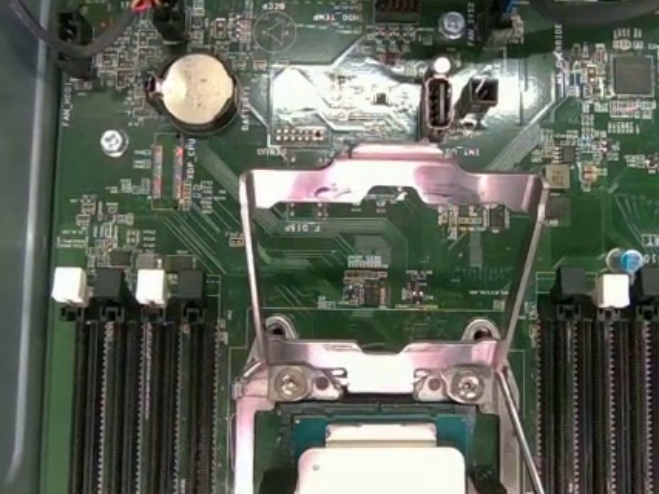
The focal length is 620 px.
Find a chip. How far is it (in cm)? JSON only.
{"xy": [633, 73], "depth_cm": 17.3}
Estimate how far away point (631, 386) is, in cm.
16.2
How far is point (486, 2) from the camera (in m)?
0.167
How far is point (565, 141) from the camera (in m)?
0.172
